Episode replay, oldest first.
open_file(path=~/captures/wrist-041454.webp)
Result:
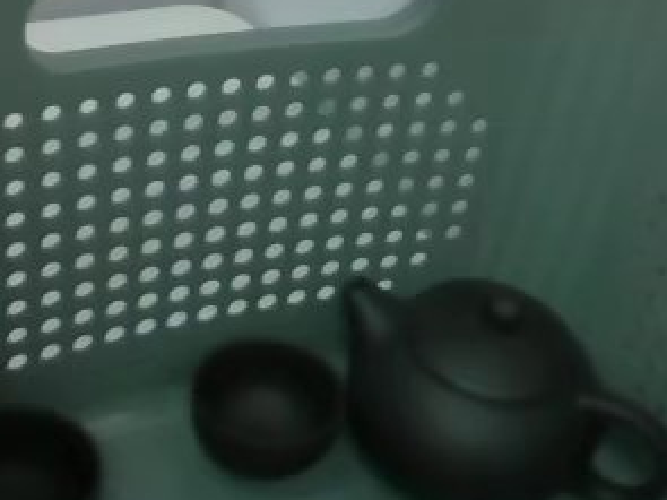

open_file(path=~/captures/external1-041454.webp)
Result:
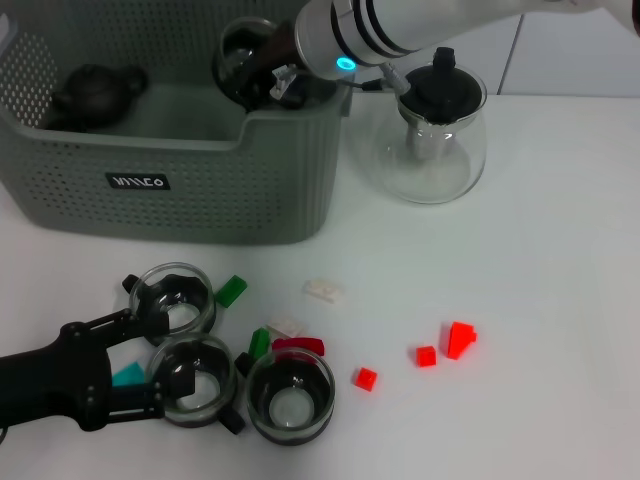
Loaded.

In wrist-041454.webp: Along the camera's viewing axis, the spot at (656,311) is 16.4 inches out.
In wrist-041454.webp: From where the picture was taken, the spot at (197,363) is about 17.2 inches away.
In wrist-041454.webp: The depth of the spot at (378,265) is 17.6 inches.
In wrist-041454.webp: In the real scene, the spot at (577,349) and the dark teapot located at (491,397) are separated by 1.5 inches, point to point.
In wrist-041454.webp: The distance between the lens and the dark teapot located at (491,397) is 16.2 inches.
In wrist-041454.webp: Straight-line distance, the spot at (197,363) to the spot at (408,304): 2.8 inches.
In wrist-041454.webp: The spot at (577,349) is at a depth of 17.0 inches.
